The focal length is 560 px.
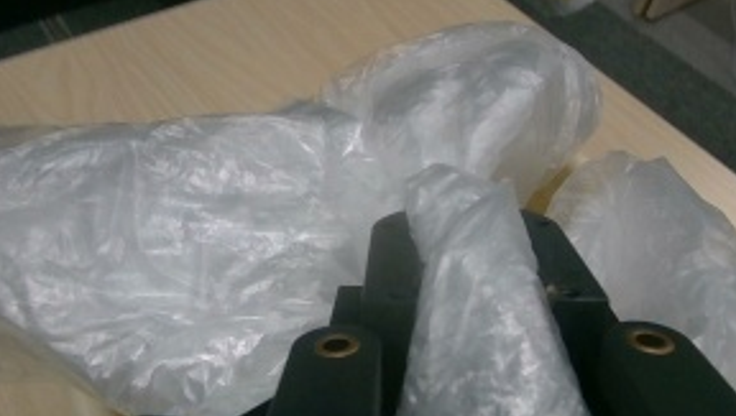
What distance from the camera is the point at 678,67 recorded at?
1.47m

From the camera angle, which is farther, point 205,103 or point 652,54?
point 652,54

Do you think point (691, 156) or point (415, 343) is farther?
point (691, 156)

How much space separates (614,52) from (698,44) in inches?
11.05

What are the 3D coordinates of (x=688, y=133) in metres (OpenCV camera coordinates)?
(0.794, -0.184, 1.316)

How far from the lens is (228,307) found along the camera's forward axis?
0.426 feet

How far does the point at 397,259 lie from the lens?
0.299 feet

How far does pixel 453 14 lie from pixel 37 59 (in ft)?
1.06

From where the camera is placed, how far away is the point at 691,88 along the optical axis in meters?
1.42

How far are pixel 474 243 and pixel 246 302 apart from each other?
0.07 m

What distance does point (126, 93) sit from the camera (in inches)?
15.92

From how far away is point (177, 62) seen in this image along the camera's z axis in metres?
0.42

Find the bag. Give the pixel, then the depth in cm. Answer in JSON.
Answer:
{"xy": [468, 292], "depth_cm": 7.9}

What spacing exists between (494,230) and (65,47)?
44.0cm

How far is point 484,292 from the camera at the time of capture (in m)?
0.08

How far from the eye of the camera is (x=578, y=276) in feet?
0.27

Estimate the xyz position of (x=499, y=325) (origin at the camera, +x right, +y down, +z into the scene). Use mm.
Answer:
(18, 16, 74)

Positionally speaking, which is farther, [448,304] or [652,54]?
[652,54]
